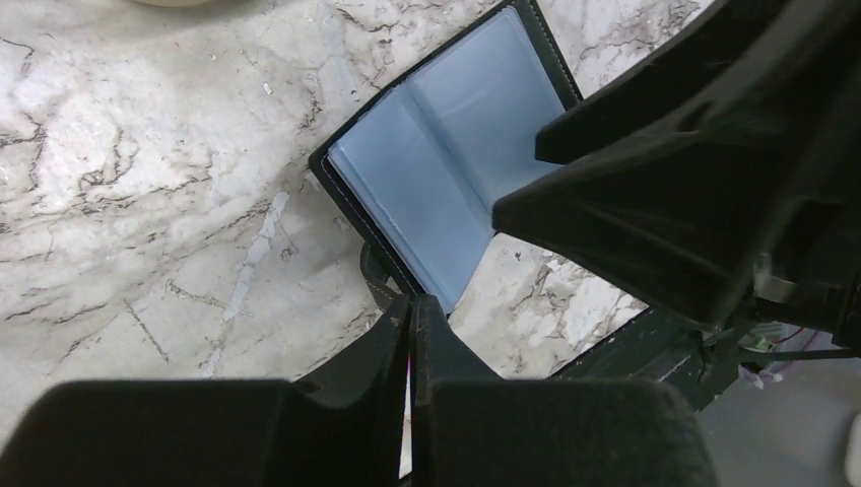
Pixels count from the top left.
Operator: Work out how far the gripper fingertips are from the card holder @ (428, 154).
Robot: 94 mm
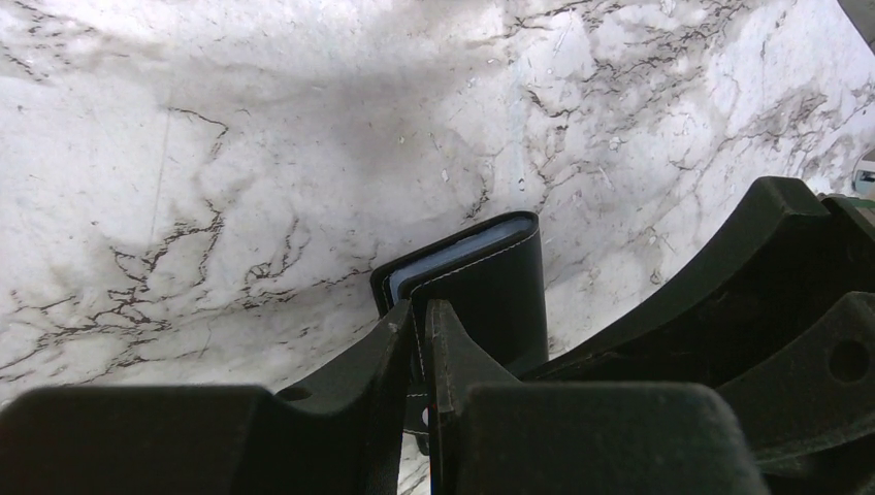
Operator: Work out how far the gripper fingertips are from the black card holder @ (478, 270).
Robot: 34 mm
